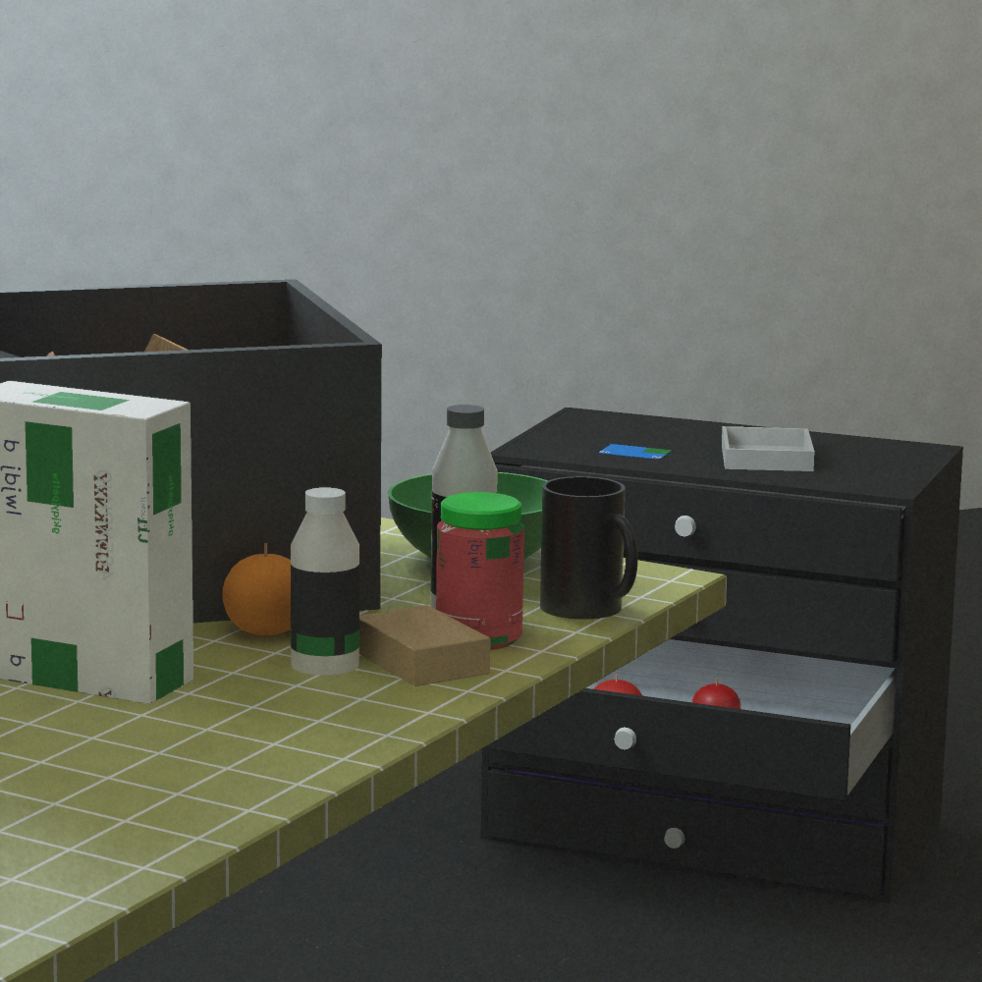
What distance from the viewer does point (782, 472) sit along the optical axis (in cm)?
356.8

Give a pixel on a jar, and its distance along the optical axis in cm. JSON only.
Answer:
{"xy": [482, 564], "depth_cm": 209.6}

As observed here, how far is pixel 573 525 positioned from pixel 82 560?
418 mm

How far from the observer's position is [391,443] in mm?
4991

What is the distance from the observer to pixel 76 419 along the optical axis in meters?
1.95

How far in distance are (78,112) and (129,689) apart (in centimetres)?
276.8

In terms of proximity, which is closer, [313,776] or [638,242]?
[313,776]

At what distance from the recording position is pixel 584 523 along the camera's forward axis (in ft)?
7.16

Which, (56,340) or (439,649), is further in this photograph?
(56,340)

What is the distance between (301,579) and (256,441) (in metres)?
0.16

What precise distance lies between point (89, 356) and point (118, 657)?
25.5cm

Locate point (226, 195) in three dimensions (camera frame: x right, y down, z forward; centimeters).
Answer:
(-46.1, -51.4, 474.9)

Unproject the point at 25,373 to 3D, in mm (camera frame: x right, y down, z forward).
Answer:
(-357, -90, 2087)

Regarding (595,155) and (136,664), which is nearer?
(136,664)

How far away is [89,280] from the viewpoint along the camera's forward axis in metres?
4.68

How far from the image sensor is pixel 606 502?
2.18m

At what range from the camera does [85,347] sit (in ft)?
7.84

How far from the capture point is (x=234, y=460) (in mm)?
2153

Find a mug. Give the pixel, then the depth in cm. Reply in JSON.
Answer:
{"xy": [585, 548], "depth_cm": 218.8}
